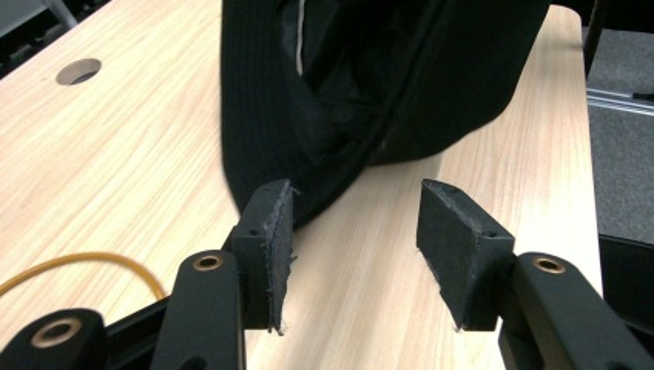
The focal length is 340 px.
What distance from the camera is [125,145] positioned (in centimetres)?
30.1

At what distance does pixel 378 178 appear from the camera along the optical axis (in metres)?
0.262

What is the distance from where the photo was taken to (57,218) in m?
0.261

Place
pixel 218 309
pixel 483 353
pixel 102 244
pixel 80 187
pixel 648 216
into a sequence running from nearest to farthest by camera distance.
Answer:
pixel 218 309, pixel 483 353, pixel 102 244, pixel 80 187, pixel 648 216

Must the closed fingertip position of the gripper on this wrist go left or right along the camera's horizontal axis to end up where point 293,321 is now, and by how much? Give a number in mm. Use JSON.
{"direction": "left", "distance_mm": 30}

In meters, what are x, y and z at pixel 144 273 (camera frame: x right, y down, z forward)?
(-0.125, 0.061, 0.228)

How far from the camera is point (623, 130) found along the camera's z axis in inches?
43.73

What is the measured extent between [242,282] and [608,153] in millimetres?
1355

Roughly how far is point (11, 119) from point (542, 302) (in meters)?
0.456

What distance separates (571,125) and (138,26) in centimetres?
49.5

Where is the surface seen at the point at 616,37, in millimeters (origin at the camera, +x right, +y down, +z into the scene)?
(1203, -615, 1385)

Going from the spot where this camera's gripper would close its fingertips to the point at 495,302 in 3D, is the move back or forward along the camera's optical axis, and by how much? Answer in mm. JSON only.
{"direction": "back", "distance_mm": 38}

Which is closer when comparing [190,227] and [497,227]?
[497,227]

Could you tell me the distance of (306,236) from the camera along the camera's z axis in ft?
0.781

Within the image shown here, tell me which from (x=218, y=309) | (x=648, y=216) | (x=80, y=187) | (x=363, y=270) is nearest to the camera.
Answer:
(x=218, y=309)

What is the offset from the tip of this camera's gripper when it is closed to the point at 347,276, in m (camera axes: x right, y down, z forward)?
(0.004, 0.053, 0.106)

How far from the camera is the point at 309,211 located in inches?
9.49

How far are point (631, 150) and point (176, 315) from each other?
142.6cm

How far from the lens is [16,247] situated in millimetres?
249

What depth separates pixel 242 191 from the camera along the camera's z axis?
10.07 inches

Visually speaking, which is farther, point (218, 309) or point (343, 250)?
point (343, 250)

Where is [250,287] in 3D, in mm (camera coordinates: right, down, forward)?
(-17, 23, 76)

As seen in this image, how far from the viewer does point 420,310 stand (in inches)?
8.04

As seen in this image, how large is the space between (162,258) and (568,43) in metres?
0.427

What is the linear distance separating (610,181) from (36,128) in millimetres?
1327

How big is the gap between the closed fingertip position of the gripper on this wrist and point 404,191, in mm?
148

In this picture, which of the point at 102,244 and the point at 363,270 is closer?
the point at 363,270
